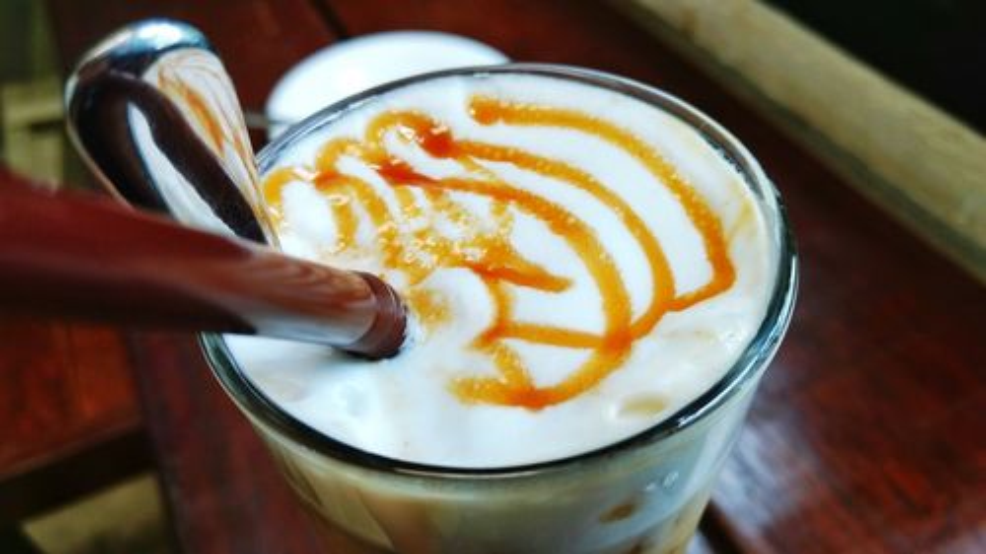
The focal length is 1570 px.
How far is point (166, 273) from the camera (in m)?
0.164
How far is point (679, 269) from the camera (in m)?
0.231
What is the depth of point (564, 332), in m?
0.222
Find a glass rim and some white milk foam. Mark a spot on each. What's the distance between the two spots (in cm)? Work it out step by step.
Glass rim: pixel (632, 442), depth: about 20.4 cm
White milk foam: pixel (448, 355), depth: about 22.2 cm
Difference in the image plane: about 2.6 cm
Depth difference = 22.2 - 20.4 = 1.8 cm
Straight-line distance = sqrt(difference in the image plane^2 + depth difference^2) = sqrt(2.6^2 + 1.8^2) = 3.2 cm
